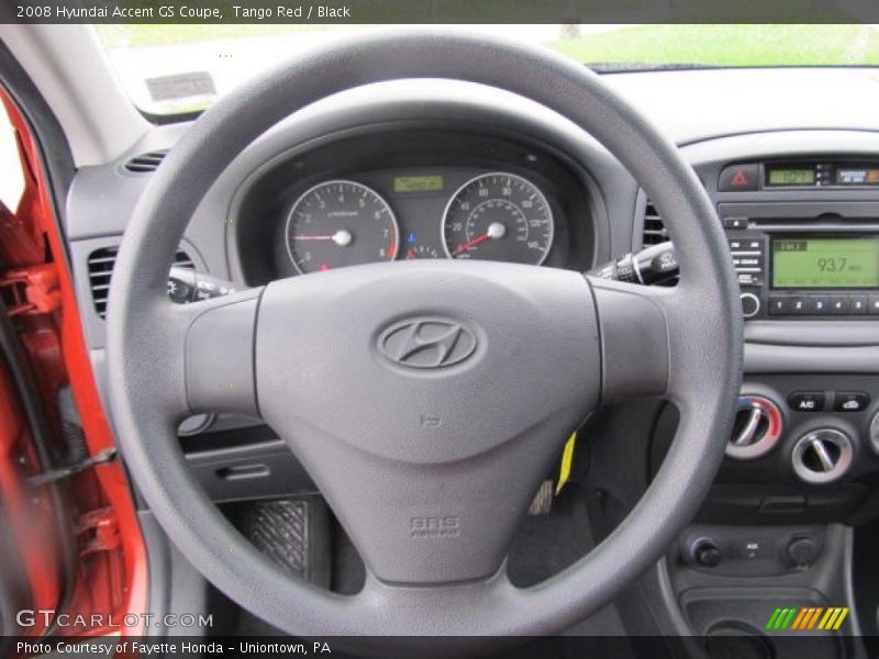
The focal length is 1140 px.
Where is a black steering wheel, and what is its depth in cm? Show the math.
Pixel: (424, 369)
Edge pixels: (112, 373), (736, 365)
Span in pixels = sqrt((736 - 112)^2 + (373 - 365)^2) = 624 px
Actual span: about 37.9 cm
Distance = focal length * actual span / span in pixels = 1140 * 37.9 / 624 = 69.2 cm
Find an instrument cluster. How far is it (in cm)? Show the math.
Pixel: (419, 219)
Edge pixels: (282, 225), (555, 214)
Span in pixels = sqrt((555 - 282)^2 + (225 - 214)^2) = 273 px
Actual span: about 22.4 cm
Distance = focal length * actual span / span in pixels = 1140 * 22.4 / 273 = 93.5 cm
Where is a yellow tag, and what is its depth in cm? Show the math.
Pixel: (566, 462)
Edge pixels: (557, 495), (574, 432)
Span in pixels = sqrt((574 - 557)^2 + (495 - 432)^2) = 65 px
Actual span: about 5.3 cm
Distance = focal length * actual span / span in pixels = 1140 * 5.3 / 65 = 93.0 cm
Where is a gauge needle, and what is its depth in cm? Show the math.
Pixel: (334, 237)
Edge pixels: (293, 237), (353, 237)
Span in pixels = 353 - 293 = 60 px
Actual span: about 4.8 cm
Distance = focal length * actual span / span in pixels = 1140 * 4.8 / 60 = 91.2 cm
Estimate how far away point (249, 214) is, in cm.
88.8
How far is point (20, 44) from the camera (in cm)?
82.8
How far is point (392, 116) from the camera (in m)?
0.866
